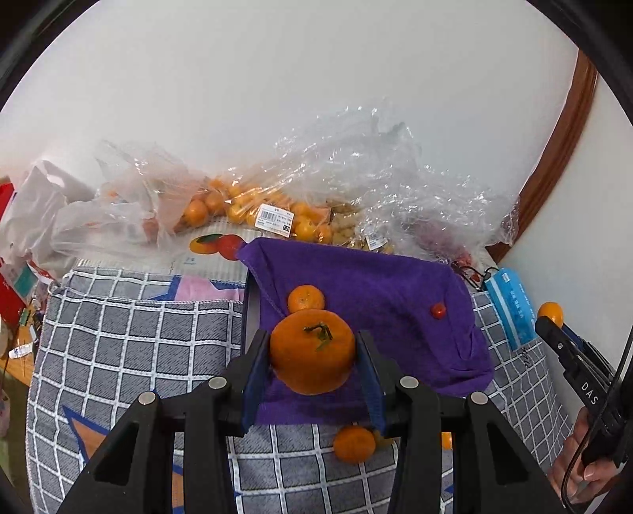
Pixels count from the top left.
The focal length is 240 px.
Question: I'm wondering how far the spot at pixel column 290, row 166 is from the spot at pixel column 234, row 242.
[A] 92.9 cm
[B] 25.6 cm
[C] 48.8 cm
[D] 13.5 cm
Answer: [D]

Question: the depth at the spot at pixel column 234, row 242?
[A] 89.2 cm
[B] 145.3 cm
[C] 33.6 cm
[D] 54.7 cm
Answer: [C]

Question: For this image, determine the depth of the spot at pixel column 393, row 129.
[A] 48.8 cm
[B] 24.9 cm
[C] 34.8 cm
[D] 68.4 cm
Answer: [C]

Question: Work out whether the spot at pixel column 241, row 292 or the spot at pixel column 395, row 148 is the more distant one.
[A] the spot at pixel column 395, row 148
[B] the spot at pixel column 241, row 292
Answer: [A]

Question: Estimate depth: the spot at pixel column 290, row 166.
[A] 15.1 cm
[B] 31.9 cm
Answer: [B]

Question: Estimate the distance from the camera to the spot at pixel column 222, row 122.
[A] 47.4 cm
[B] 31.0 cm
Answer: [B]

